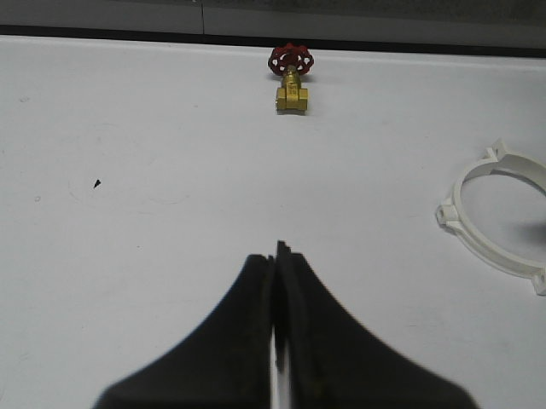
Prompt: Which object has the greater depth, the valve located at (292, 78) or the spot at pixel (410, 303)?
Response: The valve located at (292, 78), it's more distant.

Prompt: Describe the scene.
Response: A mostly bare white surface holds a brass valve with a red handwheel near its far edge. A white ring with small tabs lies at the right, partly out of view. Dark gripper fingers reach in from the bottom.

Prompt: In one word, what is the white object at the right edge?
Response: Ring

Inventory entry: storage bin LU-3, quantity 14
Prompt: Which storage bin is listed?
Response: The storage bin listed is LU-3.

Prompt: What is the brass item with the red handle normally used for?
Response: It is normally used to control or shut off the flow of a liquid or gas through a pipe.

